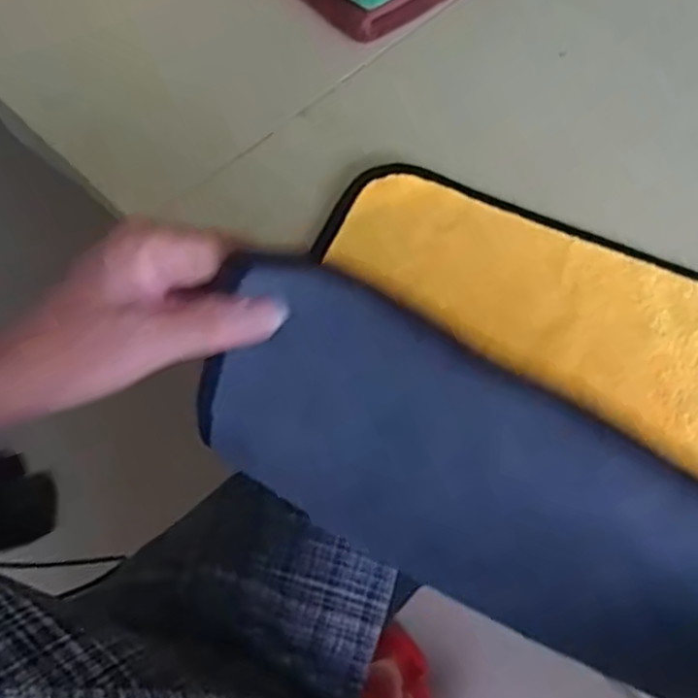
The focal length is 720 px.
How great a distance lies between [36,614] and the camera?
242 mm

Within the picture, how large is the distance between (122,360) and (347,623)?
12.19 inches

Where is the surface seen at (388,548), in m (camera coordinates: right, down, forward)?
(0.019, 0.094, 0.343)

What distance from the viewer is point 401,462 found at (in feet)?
1.01

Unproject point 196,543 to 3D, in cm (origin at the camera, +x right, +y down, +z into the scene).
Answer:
(-10.2, 13.1, 50.7)

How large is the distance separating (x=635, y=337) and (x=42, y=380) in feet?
1.02

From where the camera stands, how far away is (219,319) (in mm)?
289

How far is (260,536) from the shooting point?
50.8cm

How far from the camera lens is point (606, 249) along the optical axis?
438mm

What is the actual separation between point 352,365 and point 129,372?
0.282 feet

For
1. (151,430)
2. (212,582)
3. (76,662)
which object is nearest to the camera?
(76,662)

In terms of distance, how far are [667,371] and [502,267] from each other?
4.47 inches

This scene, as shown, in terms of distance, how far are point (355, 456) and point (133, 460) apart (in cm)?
46.4

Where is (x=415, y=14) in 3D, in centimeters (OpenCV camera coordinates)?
(5.1, -25.3, 53.0)

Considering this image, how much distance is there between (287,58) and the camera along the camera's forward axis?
0.52 meters

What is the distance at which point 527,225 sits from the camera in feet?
1.46

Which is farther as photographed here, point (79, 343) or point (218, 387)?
point (218, 387)

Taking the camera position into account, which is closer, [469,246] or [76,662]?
[76,662]

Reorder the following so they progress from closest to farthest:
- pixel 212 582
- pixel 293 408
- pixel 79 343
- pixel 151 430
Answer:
pixel 79 343 < pixel 293 408 < pixel 212 582 < pixel 151 430

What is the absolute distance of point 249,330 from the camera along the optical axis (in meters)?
0.29

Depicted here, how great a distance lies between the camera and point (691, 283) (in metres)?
0.43

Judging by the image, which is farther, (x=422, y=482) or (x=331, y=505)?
(x=331, y=505)

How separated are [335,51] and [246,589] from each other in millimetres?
380
